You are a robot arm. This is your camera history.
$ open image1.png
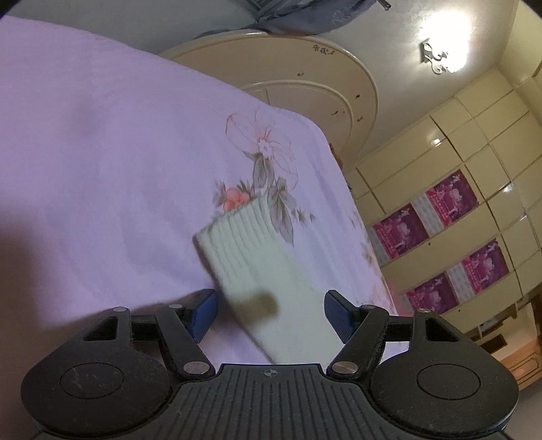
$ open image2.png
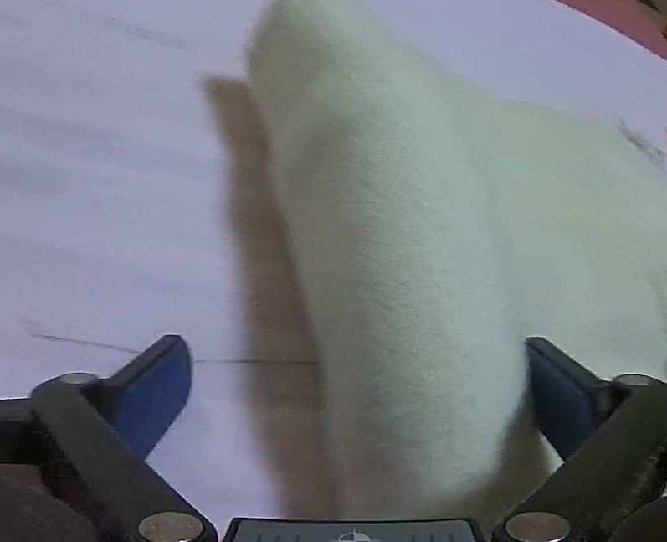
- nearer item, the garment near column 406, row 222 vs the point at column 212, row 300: the garment near column 406, row 222
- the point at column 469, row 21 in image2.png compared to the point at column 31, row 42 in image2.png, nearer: the point at column 31, row 42 in image2.png
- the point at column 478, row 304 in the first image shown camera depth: 6.1 ft
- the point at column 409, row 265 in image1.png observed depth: 7.3 ft
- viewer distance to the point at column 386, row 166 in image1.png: 7.4 ft
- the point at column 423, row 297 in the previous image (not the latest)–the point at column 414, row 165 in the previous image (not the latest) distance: 4.3 ft
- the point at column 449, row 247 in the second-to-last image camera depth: 6.6 ft
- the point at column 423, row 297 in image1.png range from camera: 7.1 ft
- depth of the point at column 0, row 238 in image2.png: 0.5 ft
